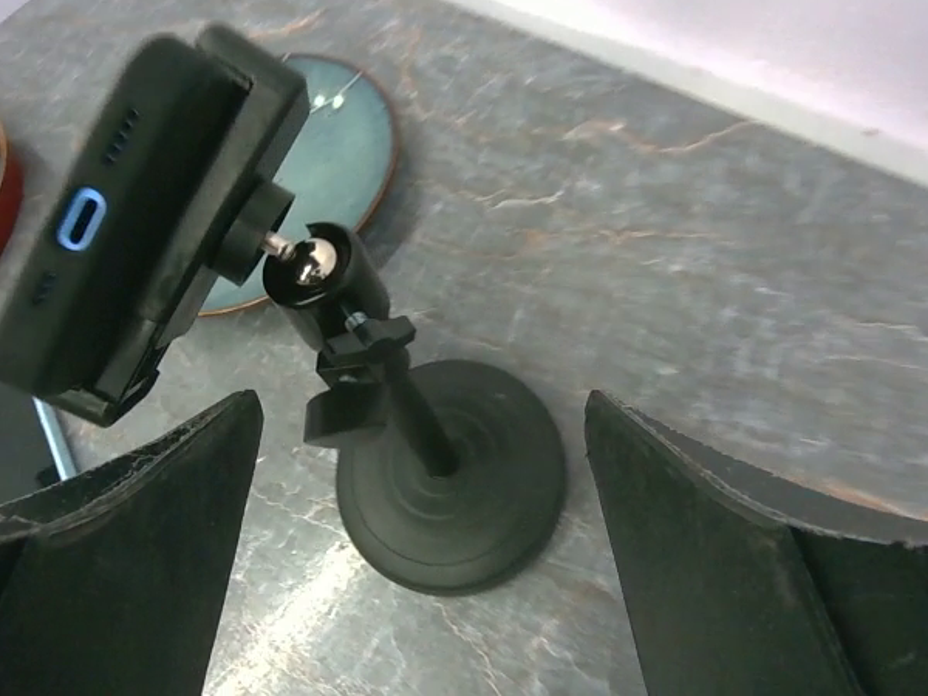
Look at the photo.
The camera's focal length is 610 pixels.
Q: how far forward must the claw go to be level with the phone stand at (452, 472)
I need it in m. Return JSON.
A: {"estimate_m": 0.047}
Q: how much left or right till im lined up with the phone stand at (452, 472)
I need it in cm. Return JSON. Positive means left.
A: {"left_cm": -1.2}
